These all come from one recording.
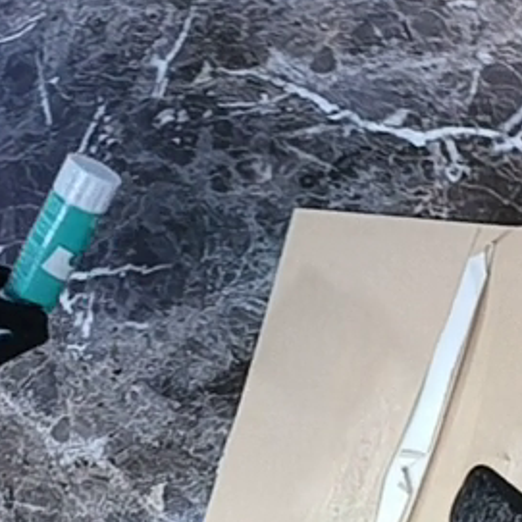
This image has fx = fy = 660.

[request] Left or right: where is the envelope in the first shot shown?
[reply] Right.
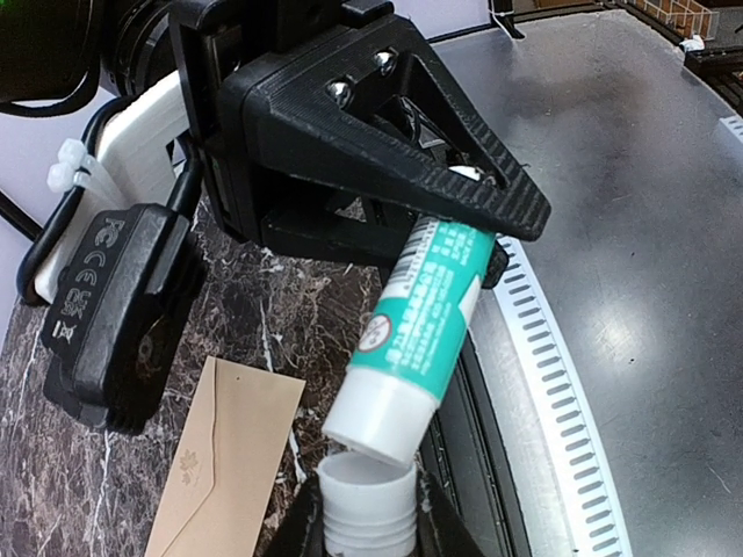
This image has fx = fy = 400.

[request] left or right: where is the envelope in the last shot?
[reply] Left.
